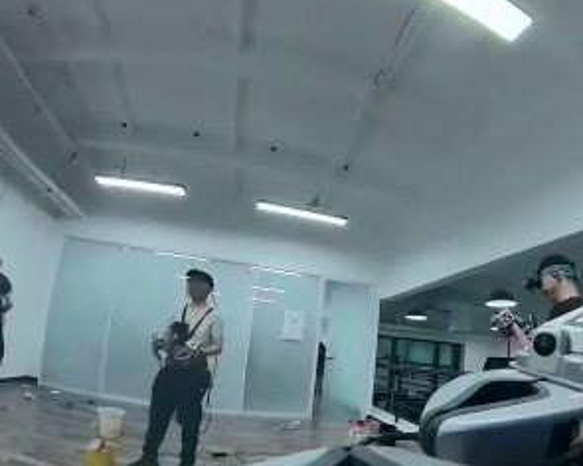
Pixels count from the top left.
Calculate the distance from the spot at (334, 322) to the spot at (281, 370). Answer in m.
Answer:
1.31
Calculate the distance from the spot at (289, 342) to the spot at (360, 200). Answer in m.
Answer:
2.63
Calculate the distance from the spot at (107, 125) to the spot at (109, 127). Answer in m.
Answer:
0.05
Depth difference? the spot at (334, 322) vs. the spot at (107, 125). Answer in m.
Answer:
0.97
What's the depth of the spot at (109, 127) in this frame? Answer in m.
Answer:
4.20
